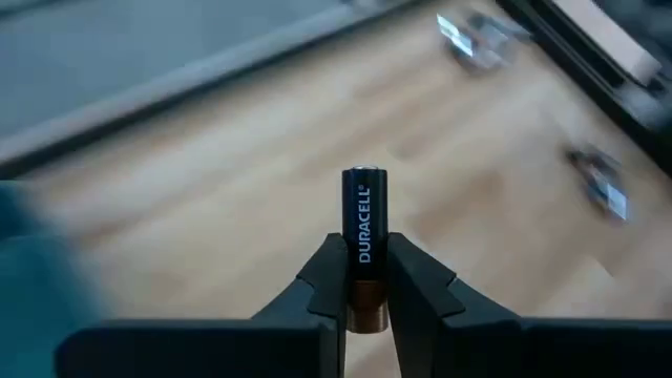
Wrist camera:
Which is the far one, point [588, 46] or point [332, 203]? Point [588, 46]
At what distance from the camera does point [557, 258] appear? 15.6 in
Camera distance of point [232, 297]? 12.5 in
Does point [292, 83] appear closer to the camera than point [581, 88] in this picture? Yes
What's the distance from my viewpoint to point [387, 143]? 16.2 in
